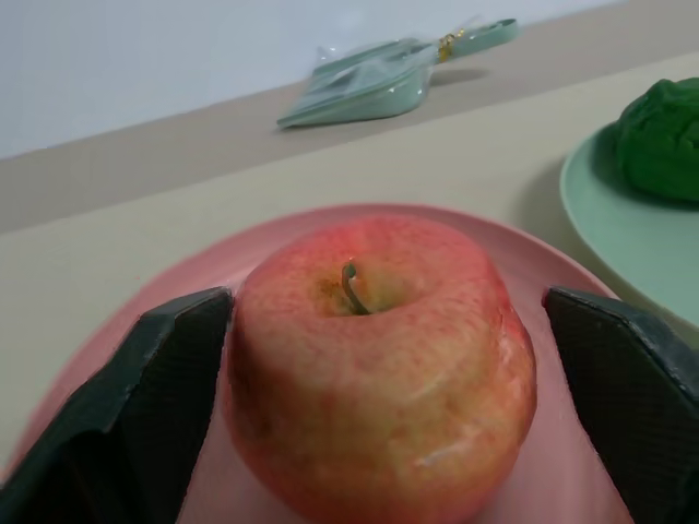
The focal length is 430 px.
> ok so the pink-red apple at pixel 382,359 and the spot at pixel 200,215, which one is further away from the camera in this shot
spot at pixel 200,215
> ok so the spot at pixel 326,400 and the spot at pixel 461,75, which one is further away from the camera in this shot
spot at pixel 461,75
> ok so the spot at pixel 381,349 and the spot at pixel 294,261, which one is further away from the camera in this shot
spot at pixel 294,261
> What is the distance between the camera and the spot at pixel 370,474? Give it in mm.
70
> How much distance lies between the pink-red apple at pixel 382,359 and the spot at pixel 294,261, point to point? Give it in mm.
37
